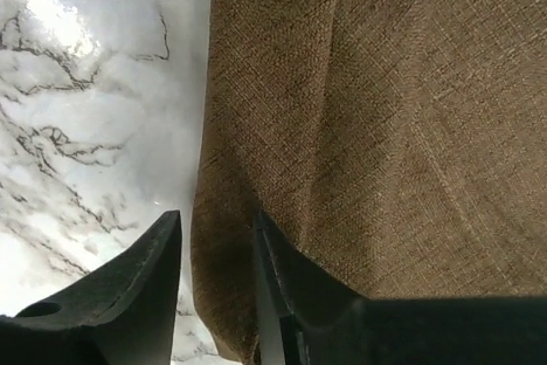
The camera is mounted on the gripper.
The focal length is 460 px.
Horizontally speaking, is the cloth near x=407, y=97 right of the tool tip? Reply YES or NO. YES
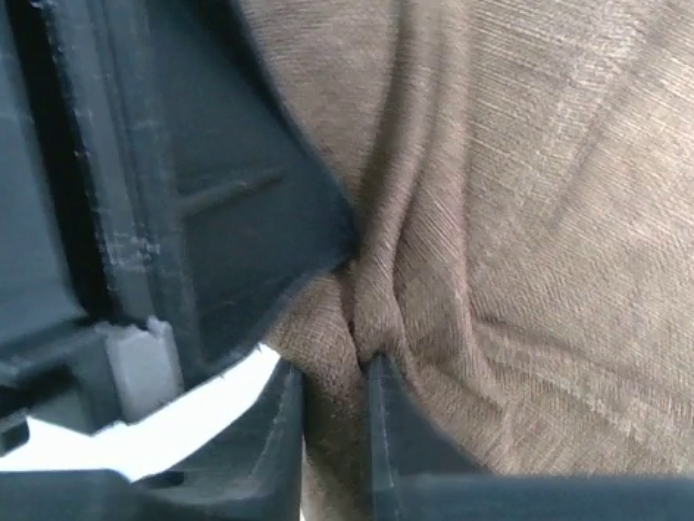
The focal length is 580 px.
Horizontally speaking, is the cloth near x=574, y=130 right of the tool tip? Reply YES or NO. YES
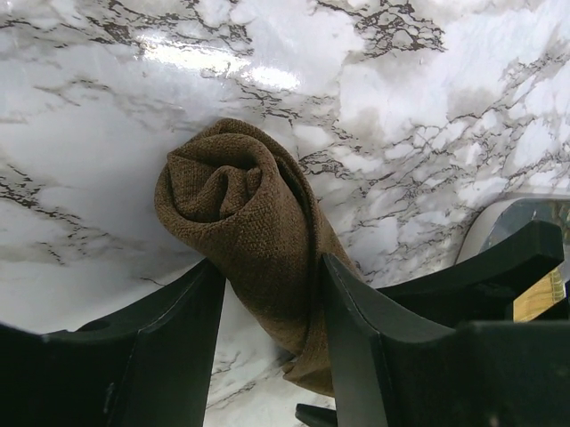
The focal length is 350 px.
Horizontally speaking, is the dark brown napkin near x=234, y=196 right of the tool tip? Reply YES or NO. NO
